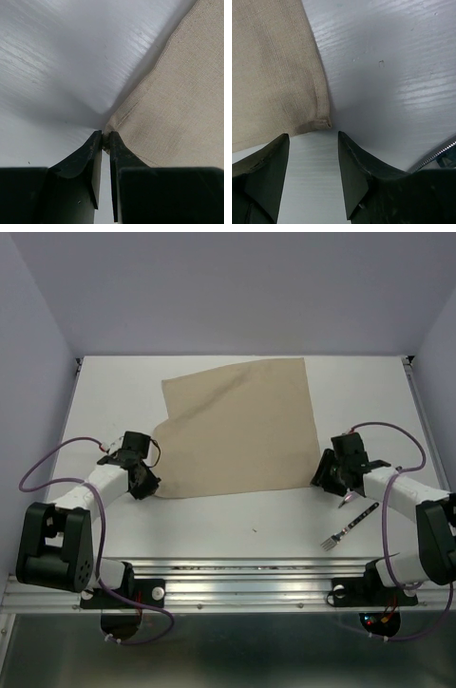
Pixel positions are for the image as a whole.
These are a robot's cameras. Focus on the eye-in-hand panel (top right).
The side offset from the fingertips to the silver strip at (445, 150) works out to 3.7 in to the right.
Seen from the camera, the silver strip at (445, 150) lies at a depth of 5.1 in.
